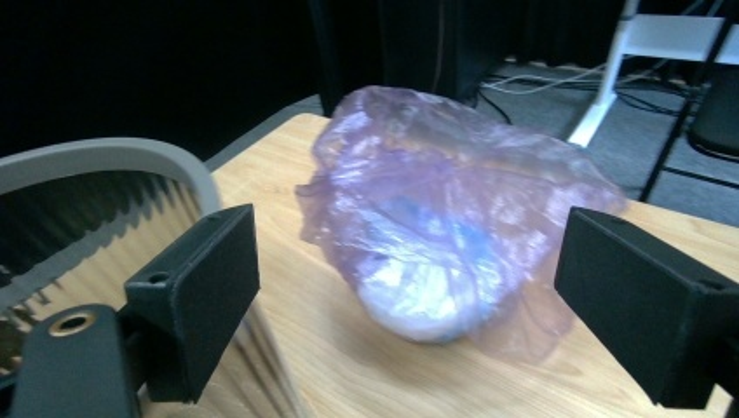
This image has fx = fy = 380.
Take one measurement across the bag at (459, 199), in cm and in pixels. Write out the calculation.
Actual span ≈ 22.7 cm
Endpoints: (409, 338), (490, 118)
Apparent span = √((490 − 409)² + (338 − 118)²) = 234 px
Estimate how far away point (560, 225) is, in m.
0.295
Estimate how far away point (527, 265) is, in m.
0.301
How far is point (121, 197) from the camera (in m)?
0.214
